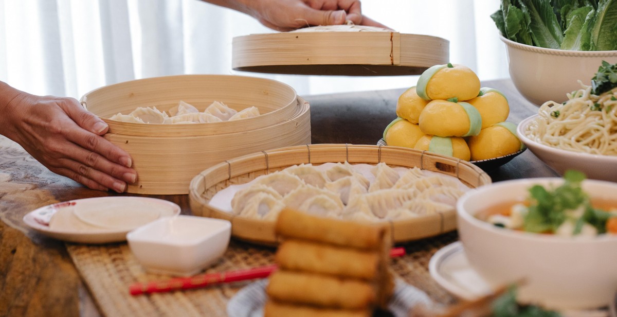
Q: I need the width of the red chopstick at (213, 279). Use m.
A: 0.009m, roughly.
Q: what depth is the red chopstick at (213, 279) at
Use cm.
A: Somewhere near 83.2cm.
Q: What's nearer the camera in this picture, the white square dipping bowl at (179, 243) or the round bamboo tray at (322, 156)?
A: The white square dipping bowl is nearer.
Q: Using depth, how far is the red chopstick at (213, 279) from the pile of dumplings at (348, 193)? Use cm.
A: 23.2cm
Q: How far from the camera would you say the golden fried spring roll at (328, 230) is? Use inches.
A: Approximately 29.0in.
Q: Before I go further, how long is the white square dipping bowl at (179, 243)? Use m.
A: About 0.091m.
